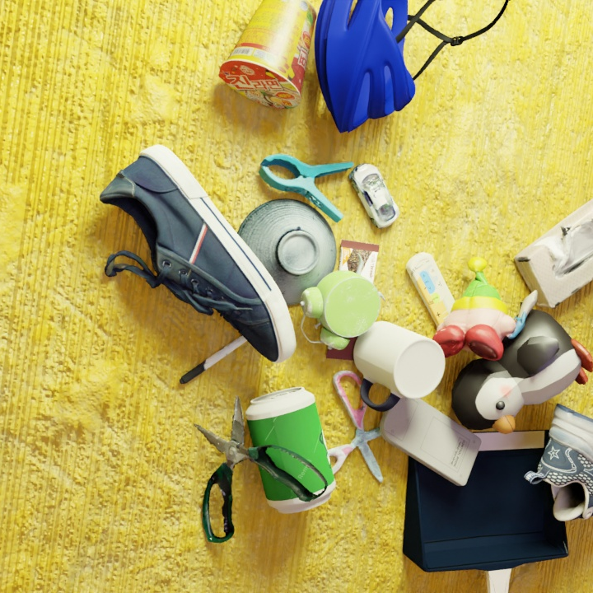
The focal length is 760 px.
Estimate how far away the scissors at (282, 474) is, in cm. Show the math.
Edges: (201, 508), (334, 473)
Physical size across the line of sight ≈ 16.4 cm
Size in pixels = √((334 - 201)² + (508 - 473)²) = 138 px
Distance from the camera = focal length × physical size / size in pixels = 760 × 16.4 / 138 = 90.3 cm
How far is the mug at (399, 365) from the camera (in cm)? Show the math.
Edges: (353, 360), (445, 360)
Physical size across the line of sight ≈ 11.9 cm
Size in pixels = 445 - 353 = 92 px
Distance from the camera = focal length × physical size / size in pixels = 760 × 11.9 / 92 = 98.3 cm
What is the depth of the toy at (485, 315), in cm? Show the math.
Edges: (485, 262), (440, 345)
Physical size across the line of sight ≈ 12.7 cm
Size in pixels = √((485 - 440)² + (345 - 262)²) = 94 px
Distance from the camera = focal length × physical size / size in pixels = 760 × 12.7 / 94 = 102.7 cm
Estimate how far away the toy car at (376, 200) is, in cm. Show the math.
Edges: (358, 165), (390, 225)
Physical size across the line of sight ≈ 9.0 cm
Size in pixels = √((390 - 358)² + (225 - 165)²) = 68 px
Distance from the camera = focal length × physical size / size in pixels = 760 × 9.0 / 68 = 100.6 cm
